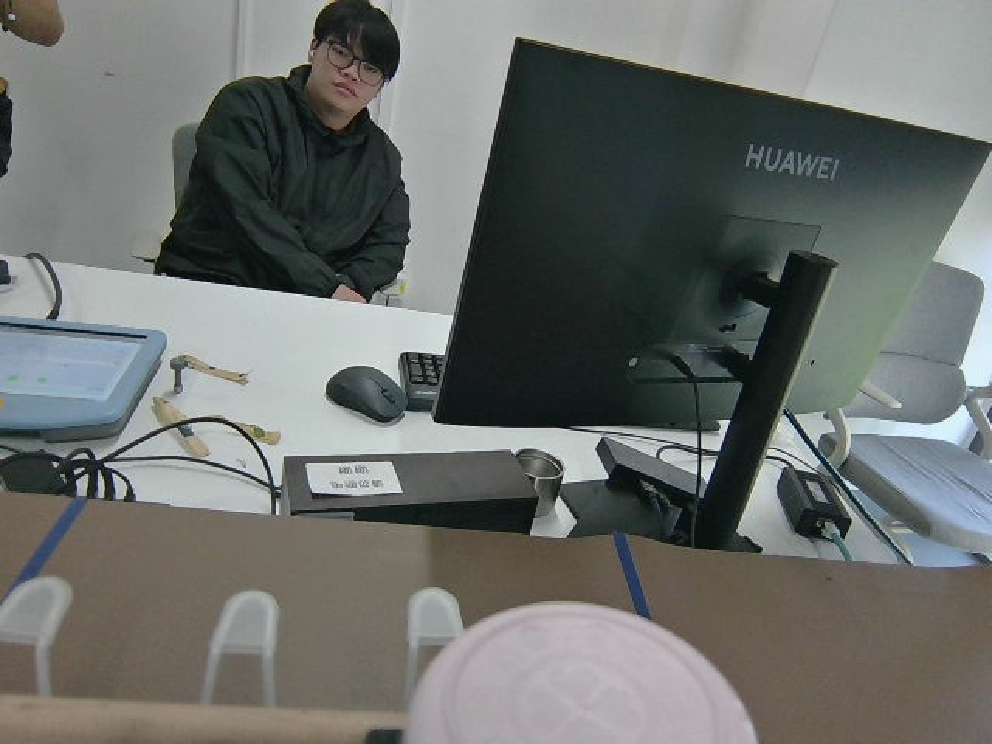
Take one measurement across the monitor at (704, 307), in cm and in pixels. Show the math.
Physical size ~ 31.8 cm
Endpoints: (679, 424), (752, 91)
Size in pixels = sqrt((752 - 679)**2 + (424 - 91)**2) = 341 px
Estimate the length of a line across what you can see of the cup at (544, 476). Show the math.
Physical size ~ 6.1 cm
Endpoints: (535, 449), (554, 505)
Size in pixels = sqrt((554 - 535)**2 + (505 - 449)**2) = 59 px
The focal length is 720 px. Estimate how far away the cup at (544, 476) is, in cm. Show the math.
Distance = focal length * physical size / size in pixels = 720 * 6.1 / 59 = 74.4 cm
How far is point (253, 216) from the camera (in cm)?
147.9
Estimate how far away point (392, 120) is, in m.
2.228
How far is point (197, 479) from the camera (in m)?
0.709
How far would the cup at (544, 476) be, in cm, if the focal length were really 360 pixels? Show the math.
Distance = focal length * physical size / size in pixels = 360 * 6.1 / 59 = 37.2 cm
